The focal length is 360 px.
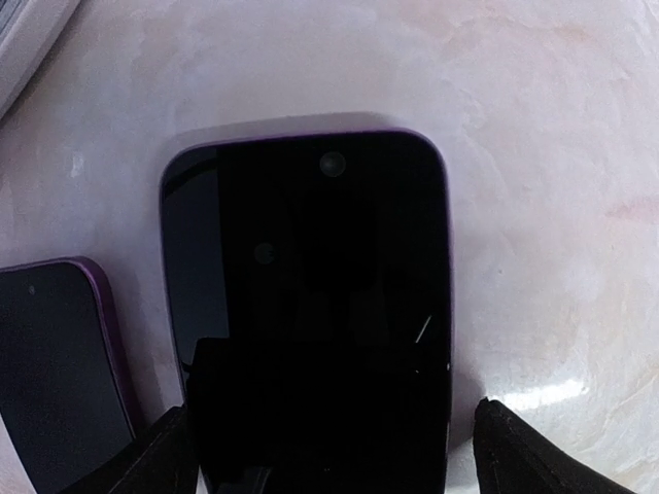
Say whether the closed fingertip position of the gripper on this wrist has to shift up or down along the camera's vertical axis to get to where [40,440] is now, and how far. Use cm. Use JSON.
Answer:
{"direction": "down", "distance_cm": 1.8}

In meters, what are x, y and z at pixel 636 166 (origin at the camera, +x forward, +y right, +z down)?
(0.092, 0.106, -0.028)

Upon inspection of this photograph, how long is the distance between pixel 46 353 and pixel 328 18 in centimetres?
13.2

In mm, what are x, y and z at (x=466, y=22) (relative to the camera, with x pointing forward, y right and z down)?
(91, 41, -69)

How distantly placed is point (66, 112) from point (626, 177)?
0.188 meters

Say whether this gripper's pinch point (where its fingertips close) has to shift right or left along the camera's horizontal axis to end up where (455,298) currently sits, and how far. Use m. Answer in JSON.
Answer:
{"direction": "right", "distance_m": 0.033}

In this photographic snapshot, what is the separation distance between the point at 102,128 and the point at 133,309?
5.6 centimetres

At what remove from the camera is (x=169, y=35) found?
9.1 centimetres

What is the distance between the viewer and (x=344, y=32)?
0.091 m

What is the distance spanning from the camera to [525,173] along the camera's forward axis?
3.65 inches

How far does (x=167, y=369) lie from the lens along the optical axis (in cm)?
9.5

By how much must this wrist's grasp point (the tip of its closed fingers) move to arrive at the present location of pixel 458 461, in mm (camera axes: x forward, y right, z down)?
(2, 39, 17)

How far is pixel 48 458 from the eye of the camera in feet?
0.287

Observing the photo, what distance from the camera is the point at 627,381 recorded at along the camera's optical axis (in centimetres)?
9.5

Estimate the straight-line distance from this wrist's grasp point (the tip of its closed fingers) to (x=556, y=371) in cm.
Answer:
7.1

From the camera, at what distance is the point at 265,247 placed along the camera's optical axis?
0.291 ft

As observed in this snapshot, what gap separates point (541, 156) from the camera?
92mm

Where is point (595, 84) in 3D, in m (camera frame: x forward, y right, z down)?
(0.091, 0.089, -0.055)

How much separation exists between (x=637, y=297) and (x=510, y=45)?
0.095 meters

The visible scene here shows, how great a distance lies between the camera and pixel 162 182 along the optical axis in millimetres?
89

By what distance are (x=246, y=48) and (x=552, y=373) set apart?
0.134 m

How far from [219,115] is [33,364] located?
0.099 meters
